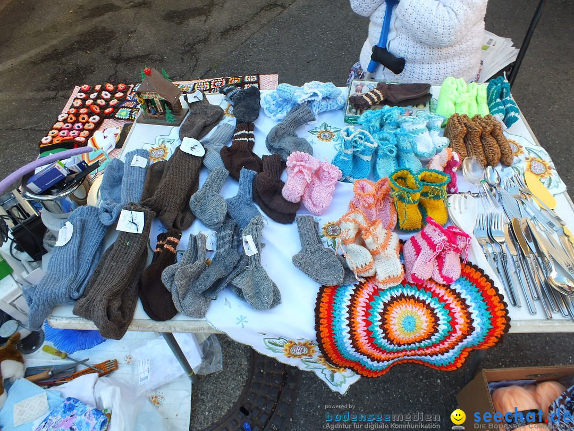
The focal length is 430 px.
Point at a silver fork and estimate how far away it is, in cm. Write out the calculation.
Pixel: (503, 255)
Endpoints: (491, 214), (517, 306)
Size in the image = √((517 - 491)² + (306 - 214)²) = 96 px
Actual size ≈ 19.5 cm
Distance = focal length × actual size / size in the image = 430 × 19.5 / 96 = 87.3 cm
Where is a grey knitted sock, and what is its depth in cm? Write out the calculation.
Pixel: (67, 267)
Endpoints: (30, 328), (97, 208)
Size in the image = √((97 - 30)² + (328 - 208)²) = 137 px
Actual size ≈ 27.6 cm
Distance = focal length × actual size / size in the image = 430 × 27.6 / 137 = 86.6 cm
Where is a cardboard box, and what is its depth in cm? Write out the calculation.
Pixel: (47, 177)
Endpoints: (28, 188), (65, 166)
Size in the image = √((65 - 28)² + (188 - 166)²) = 43 px
Actual size ≈ 9.3 cm
Distance = focal length × actual size / size in the image = 430 × 9.3 / 43 = 93.0 cm
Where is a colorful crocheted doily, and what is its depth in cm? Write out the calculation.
Pixel: (410, 322)
Endpoints: (317, 331), (506, 314)
Size in the image = √((506 - 317)² + (331 - 314)²) = 190 px
Actual size ≈ 36.1 cm
Distance = focal length × actual size / size in the image = 430 × 36.1 / 190 = 81.7 cm
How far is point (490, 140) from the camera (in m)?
1.02
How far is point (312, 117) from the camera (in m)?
1.16
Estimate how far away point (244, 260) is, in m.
0.88
